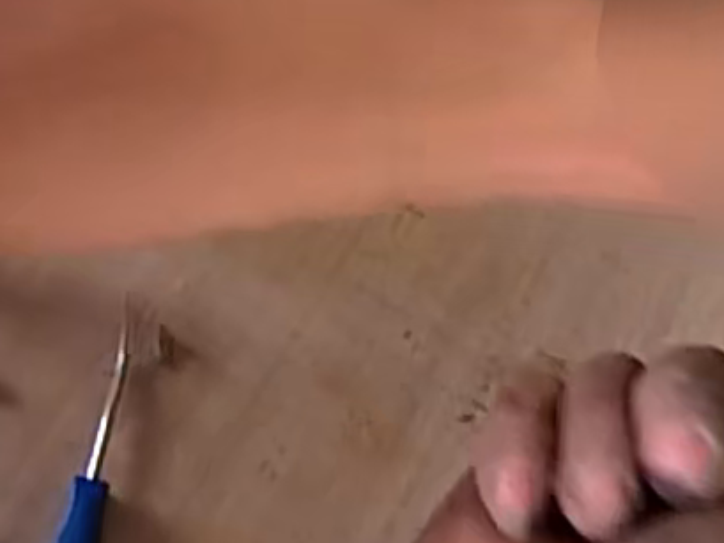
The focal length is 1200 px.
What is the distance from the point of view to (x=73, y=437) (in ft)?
2.08

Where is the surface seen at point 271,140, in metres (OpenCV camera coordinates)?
(-0.022, -0.031, 0.286)

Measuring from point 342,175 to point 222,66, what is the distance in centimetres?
4.0

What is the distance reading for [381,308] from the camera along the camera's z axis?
69.9cm

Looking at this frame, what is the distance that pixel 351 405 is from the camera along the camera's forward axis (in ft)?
2.20

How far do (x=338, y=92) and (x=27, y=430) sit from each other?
410 millimetres

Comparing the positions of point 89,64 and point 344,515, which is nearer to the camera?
point 89,64

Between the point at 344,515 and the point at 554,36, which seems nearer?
the point at 554,36

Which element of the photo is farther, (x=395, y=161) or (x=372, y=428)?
(x=372, y=428)

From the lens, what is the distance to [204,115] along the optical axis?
28.3 centimetres

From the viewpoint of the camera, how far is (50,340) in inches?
25.95

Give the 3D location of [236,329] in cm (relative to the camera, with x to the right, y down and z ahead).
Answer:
(-7.3, 3.3, 69.2)

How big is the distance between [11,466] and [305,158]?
39.2 centimetres

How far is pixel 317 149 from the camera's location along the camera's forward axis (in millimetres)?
289

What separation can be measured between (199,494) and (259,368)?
8.2 centimetres

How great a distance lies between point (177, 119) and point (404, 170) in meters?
0.06

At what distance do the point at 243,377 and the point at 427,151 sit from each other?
40.6 centimetres

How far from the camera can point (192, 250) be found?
713mm

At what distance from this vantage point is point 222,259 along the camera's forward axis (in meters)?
0.71

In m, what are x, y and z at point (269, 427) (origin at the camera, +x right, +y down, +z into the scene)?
(-0.052, 0.084, 0.662)

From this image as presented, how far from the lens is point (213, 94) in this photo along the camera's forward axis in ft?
0.92
